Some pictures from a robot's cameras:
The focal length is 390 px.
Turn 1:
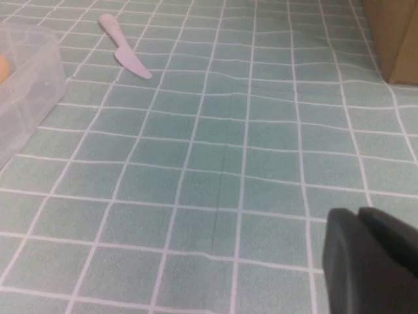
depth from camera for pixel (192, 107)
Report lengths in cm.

38.1 cm from the camera.

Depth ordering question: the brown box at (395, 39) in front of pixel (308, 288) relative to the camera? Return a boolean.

false

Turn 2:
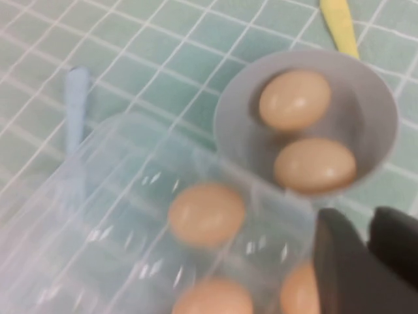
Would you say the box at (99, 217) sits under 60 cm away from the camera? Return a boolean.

true

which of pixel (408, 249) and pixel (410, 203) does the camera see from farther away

Looks like pixel (410, 203).

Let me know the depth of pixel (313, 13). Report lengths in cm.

31.6 cm from the camera.

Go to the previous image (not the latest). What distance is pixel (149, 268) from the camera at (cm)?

Estimated at 24.8 cm.

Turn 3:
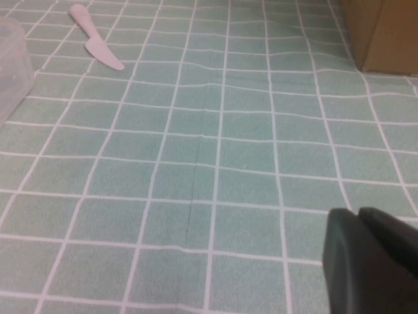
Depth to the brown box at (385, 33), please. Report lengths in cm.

Its depth is about 38.3 cm.

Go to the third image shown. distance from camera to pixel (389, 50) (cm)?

39.3 cm or so.

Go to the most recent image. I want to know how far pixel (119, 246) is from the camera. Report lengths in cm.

About 25.2 cm from the camera.

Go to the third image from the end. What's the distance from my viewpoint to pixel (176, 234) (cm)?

Its depth is about 26.7 cm.

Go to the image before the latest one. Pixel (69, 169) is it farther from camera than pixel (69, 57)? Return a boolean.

false

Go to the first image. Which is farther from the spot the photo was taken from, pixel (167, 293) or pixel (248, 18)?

It's pixel (248, 18).

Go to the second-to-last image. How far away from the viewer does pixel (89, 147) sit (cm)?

Close to 30.4 cm.

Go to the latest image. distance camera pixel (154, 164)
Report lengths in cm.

It's 30.7 cm away.

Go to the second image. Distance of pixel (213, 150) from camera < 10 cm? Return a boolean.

false

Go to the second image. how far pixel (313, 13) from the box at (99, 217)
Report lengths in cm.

I'd say 22.8 cm.

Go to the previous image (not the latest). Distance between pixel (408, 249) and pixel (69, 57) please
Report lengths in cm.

They're about 32.3 cm apart.

